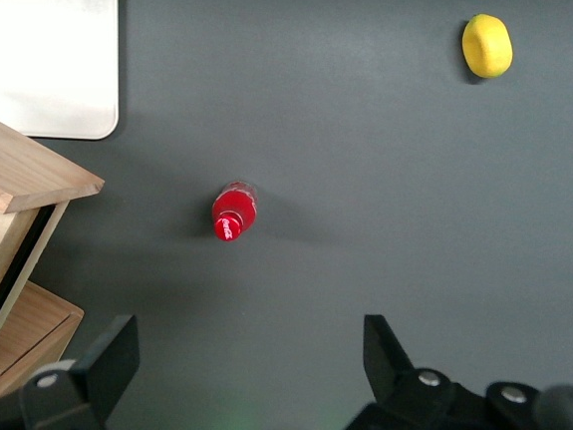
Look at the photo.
**How long is the fruit, measured along its longest visible side?**
Taking its longest dimension, the fruit measures about 3.5 inches.

**So which is further, the fruit or the bottle?**
In this photo, of the fruit and the bottle, the more distant one is the fruit.

